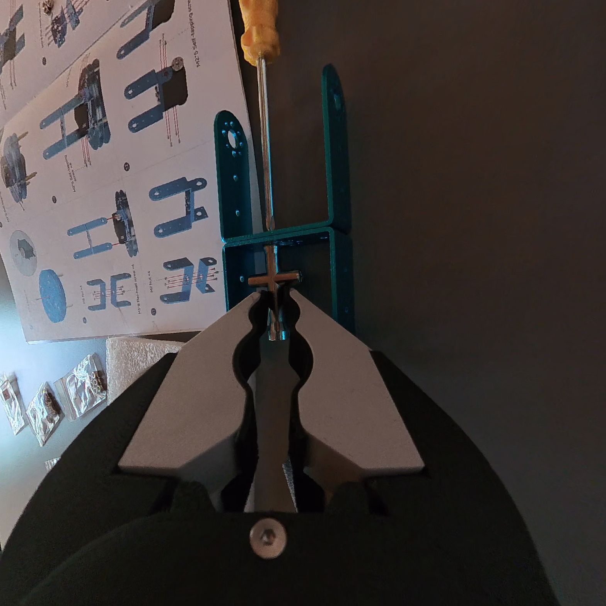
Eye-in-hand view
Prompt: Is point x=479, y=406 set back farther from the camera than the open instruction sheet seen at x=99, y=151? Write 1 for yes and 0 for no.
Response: 0

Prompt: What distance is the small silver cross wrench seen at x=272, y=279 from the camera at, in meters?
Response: 0.146 meters

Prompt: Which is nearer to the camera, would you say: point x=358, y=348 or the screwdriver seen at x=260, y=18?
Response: point x=358, y=348

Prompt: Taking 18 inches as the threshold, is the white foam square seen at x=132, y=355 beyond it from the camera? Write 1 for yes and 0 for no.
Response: 0

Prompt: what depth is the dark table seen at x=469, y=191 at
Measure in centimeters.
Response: 12.8 centimeters

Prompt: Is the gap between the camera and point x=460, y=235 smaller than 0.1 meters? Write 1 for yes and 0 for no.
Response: 0

